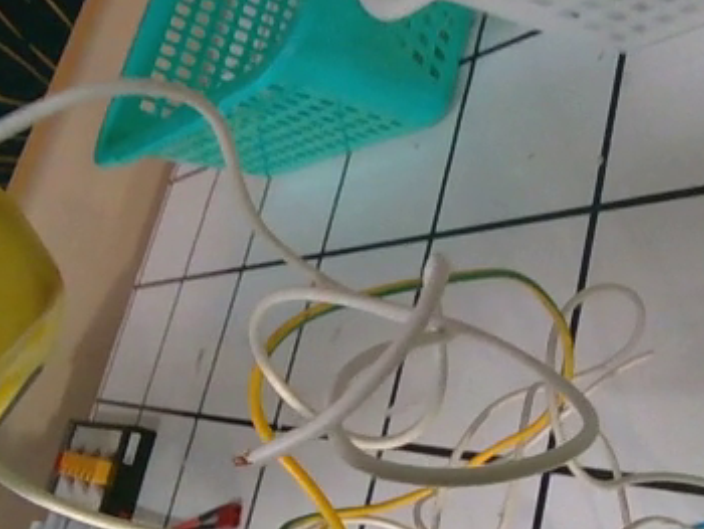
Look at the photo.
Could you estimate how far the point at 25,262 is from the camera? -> about 103 mm
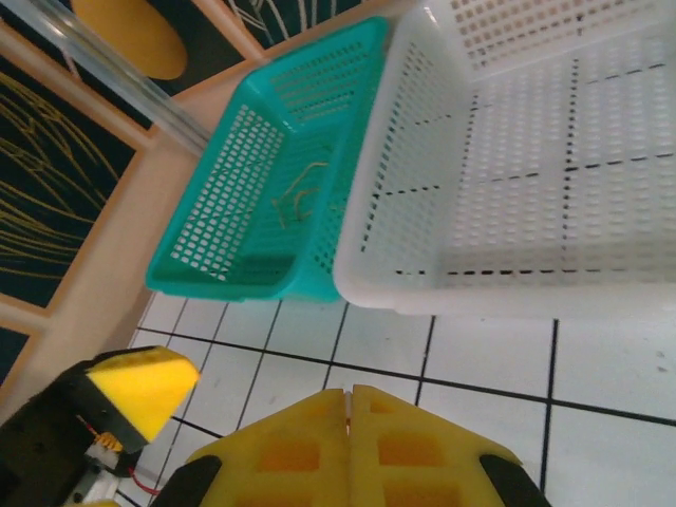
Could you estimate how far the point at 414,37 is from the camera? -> about 427 mm
